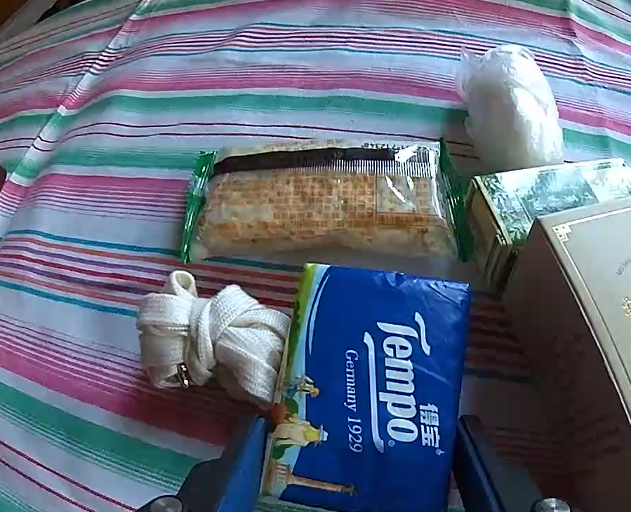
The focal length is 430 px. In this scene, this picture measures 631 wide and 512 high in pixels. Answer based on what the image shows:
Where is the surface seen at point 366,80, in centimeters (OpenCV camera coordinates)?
(2.5, -9.6, 22.0)

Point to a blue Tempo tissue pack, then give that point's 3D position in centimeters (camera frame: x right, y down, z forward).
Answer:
(382, 381), at (1.8, 3.3, 11.1)

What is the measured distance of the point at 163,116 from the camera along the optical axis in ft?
0.76

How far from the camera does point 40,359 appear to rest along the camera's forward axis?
160 mm

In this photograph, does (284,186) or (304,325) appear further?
(284,186)

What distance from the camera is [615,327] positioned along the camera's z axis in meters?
0.09

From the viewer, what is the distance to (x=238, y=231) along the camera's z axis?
6.04 inches

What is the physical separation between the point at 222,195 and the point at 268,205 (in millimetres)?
20

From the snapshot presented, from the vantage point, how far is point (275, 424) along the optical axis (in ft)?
0.36

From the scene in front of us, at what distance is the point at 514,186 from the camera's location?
137mm

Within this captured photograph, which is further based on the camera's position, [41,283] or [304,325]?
[41,283]

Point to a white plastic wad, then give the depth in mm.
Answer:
(513, 103), 156 mm

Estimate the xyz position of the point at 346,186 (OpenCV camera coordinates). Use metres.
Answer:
(0.011, -0.025, 0.154)

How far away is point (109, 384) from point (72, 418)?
0.02 meters

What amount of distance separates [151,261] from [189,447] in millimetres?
81

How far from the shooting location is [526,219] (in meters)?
0.13

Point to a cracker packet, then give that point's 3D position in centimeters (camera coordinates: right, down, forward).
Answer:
[319, 202], at (0.1, -1.9, 15.2)

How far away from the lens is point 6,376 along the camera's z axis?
0.16 metres

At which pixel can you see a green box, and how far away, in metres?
(543, 202), 0.132 metres

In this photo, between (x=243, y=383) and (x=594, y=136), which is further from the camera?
(x=594, y=136)

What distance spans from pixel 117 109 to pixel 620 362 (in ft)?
0.92

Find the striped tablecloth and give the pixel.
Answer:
(361,29)

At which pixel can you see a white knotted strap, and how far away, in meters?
(215, 343), 0.129 meters
